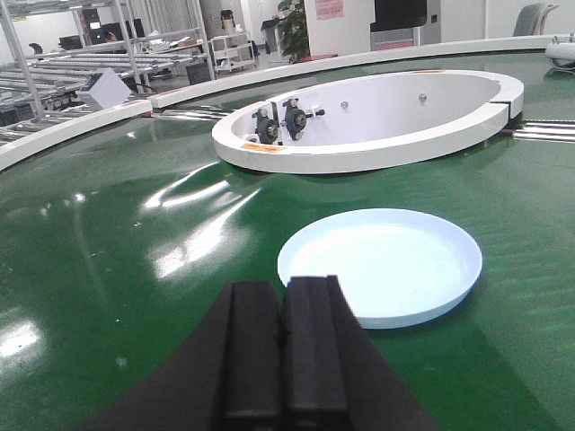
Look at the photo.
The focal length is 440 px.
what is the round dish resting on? it's resting on a shiny green surface.
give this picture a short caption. gripper above a glossy green tabletop
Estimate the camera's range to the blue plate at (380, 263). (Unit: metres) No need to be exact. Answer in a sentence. The distance from the camera to the blue plate at (380, 263) comes out to 0.43 m.
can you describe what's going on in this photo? a dark gripper reaches in from the bottom over a glossy green surface with a pale, empty dish on it. behind that is a white curved rim with a couple of dark mechanical-looking parts by it. metal shelving and other room clutter fill the background.
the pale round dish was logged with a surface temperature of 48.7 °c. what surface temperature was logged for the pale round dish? it was logged at 48.7 °c.
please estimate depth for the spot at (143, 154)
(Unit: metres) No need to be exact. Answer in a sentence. The spot at (143, 154) sits 0.95 m from the camera.
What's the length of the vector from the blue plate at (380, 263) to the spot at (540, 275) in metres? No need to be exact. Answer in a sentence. The direct distance between the blue plate at (380, 263) and the spot at (540, 275) works out to 0.13 m.
